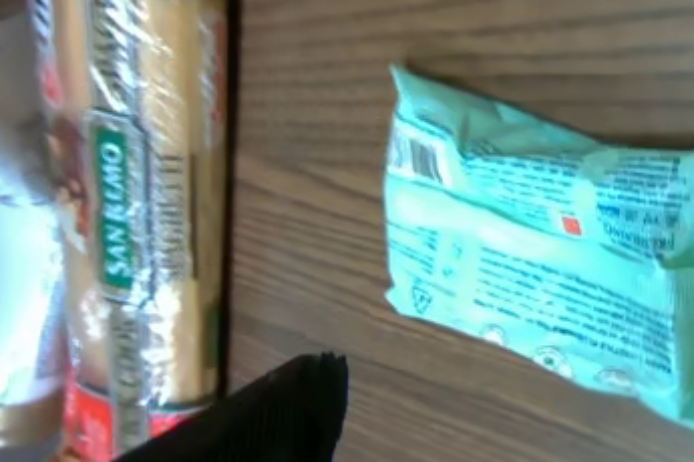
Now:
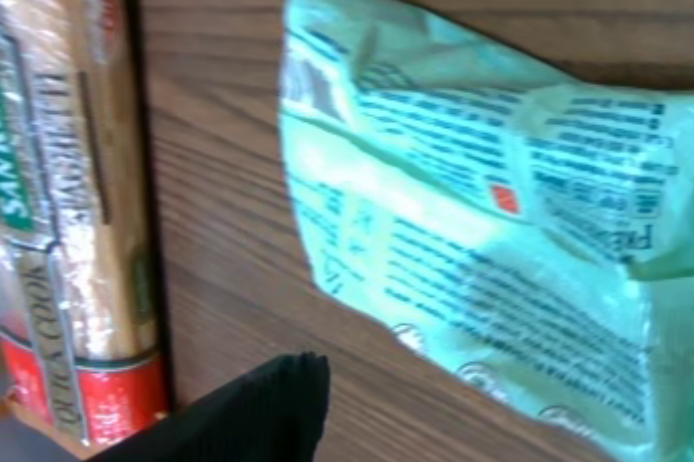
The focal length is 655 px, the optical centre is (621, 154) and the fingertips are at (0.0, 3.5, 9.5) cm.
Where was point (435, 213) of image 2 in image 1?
[515, 240]
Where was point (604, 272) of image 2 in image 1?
[644, 266]
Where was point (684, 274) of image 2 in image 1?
out of view
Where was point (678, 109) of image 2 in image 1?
[689, 160]
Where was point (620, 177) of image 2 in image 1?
[655, 204]
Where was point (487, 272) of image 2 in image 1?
[555, 279]
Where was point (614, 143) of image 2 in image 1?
[650, 183]
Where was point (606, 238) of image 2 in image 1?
[646, 243]
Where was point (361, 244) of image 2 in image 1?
[453, 269]
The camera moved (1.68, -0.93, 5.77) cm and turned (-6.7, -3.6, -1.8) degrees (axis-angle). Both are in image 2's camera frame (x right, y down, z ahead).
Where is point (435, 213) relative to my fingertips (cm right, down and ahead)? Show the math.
In image 1: (515, 240)
Lens distortion: small
Corrected for the turn = (515, 240) rotated by (6.7, 3.6, 1.8) degrees = (556, 160)
Shift in x = 556 - 435 = 121 px
Pixels from centre = 556 - 621 = -65 px
Depth = (focal length * move right - pixels from centre * move ahead) / shift = (655 * 1.68 - (-65) * 5.77) / 121 = (1100.4 - (-375.05)) / 121 = 1475.45 / 121 = 12.2 cm
Right of the camera = (x - centre x) * depth / focal length = (435 - 621) * 12.2 / 655 = -3.5 cm
Down from the camera = (y - centre y) * depth / focal length = (213 - 154) * 12.2 / 655 = 1.1 cm
Offset = (right, down, depth) - fingertips = (-3.5, 1.1, 12.2) - (0.0, 3.5, 9.5) = (-3.5, -2.4, 2.7) cm
Is that point where the fingertips would close? no
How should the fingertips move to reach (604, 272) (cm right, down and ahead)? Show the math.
In image 1: (644, 266)
Lens distortion: small
Corrected for the turn = (644, 266) rotated by (6.7, 3.6, 1.8) degrees = (683, 190)
Shift in y = 190 - 272 = -82 px
Pixels from centre = 190 - 154 = 36 px
Depth = (focal length * move down - pixels from centre * move ahead) / shift = (655 * (-0.93) - 36 * 5.77) / (-82) = (-609.15 - 207.72) / (-82) = -816.87 / (-82) = 10.0 cm
Right of the camera = (x - centre x) * depth / focal length = (604 - 621) * 10.0 / 655 = -0.3 cm
Down from the camera = (y - centre y) * depth / focal length = (272 - 154) * 10.0 / 655 = 1.8 cm
Offset = (right, down, depth) - fingertips = (-0.3, 1.8, 10.0) - (0.0, 3.5, 9.5) = (-0.3, -1.7, 0.5) cm
Is that point where the fingertips would close? maybe
